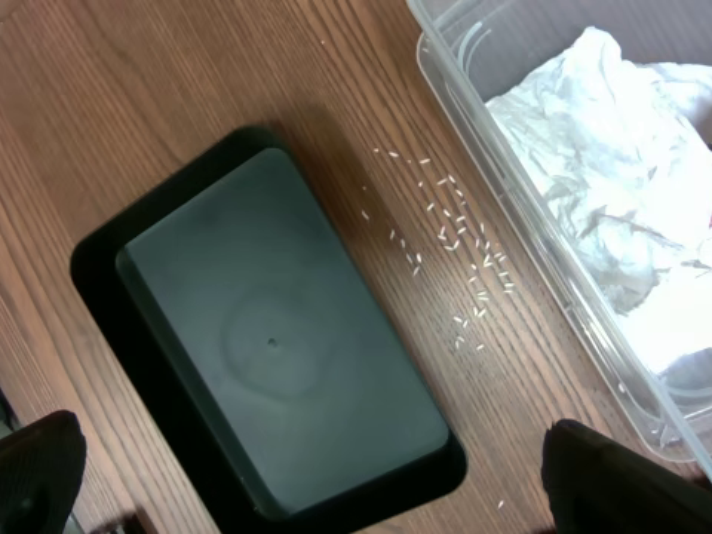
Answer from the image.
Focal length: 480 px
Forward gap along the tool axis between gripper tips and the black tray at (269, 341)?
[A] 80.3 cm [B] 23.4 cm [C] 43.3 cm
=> B
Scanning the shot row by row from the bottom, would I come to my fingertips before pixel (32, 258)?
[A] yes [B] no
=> A
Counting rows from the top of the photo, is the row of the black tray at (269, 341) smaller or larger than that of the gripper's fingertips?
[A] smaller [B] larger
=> A
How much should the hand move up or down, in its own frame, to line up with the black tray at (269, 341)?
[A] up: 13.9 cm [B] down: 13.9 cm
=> B
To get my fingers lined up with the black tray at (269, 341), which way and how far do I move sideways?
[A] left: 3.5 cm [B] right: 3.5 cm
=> A
